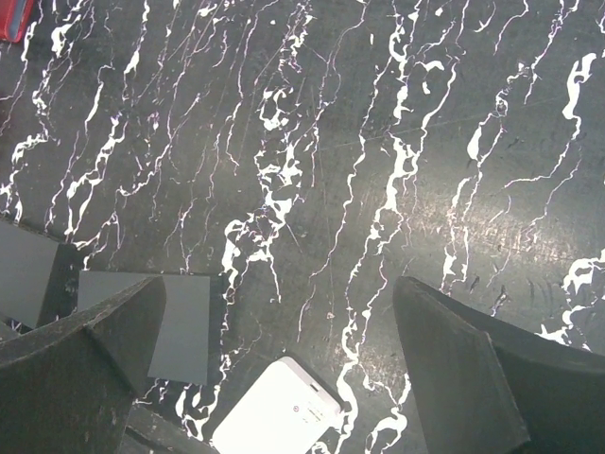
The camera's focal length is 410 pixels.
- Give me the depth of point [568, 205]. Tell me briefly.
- Point [568, 205] sits 319 millimetres from the camera.
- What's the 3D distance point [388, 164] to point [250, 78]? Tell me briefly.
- The actual distance between point [388, 164] and point [250, 78] is close to 164 millimetres.
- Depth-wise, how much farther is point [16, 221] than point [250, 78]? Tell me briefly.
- The range offset of point [16, 221] beyond point [250, 78] is 78 millimetres.
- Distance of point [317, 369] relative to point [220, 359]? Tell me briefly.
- The vector from point [220, 359] to point [317, 369] has a length of 96 millimetres.
